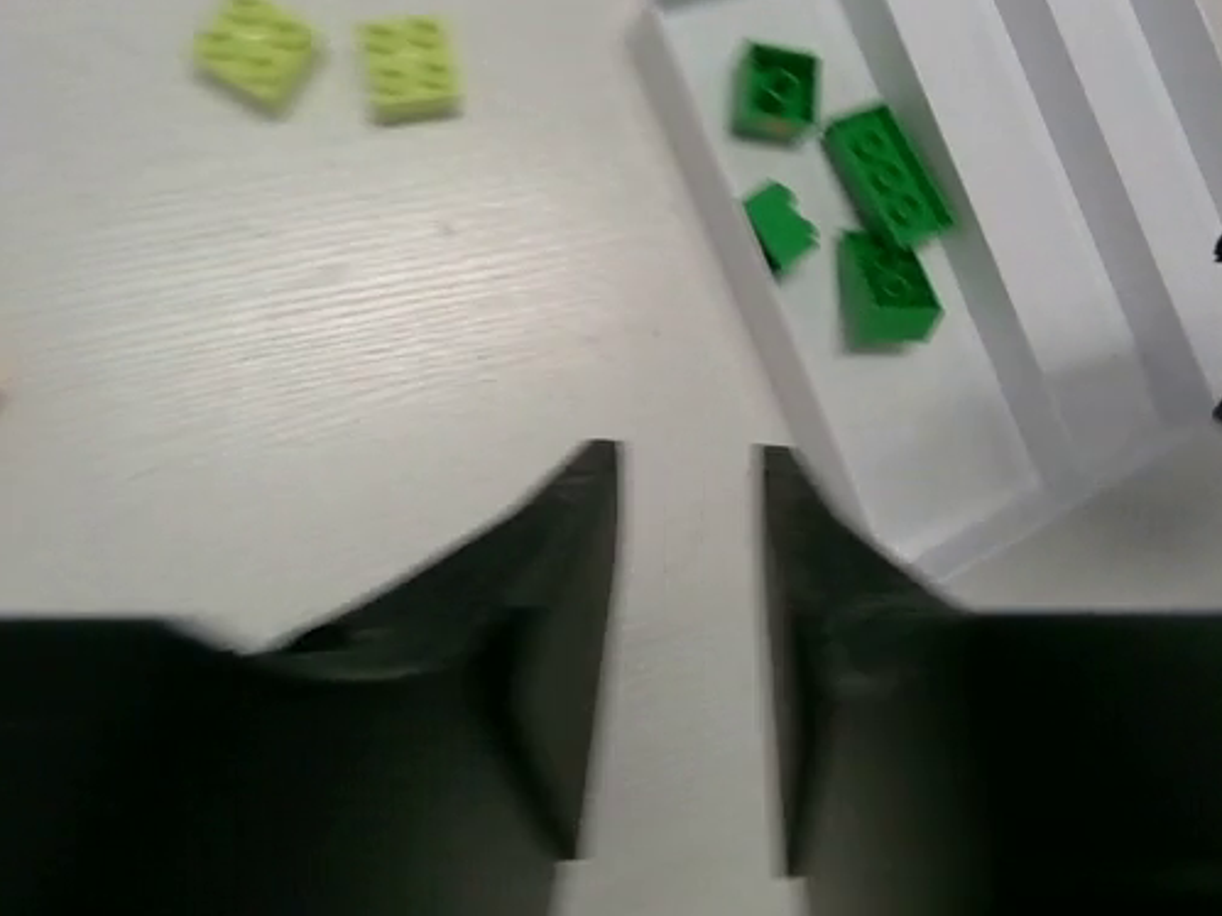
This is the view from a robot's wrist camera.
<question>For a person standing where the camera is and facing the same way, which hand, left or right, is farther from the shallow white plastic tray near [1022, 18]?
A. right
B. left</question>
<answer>B.</answer>
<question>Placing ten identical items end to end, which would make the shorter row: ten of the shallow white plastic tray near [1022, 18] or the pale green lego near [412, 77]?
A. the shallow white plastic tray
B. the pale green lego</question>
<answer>B.</answer>
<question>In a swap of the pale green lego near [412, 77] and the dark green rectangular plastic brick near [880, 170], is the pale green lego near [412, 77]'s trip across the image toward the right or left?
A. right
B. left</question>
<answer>A.</answer>
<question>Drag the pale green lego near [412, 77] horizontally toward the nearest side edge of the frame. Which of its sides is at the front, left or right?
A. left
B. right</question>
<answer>A.</answer>
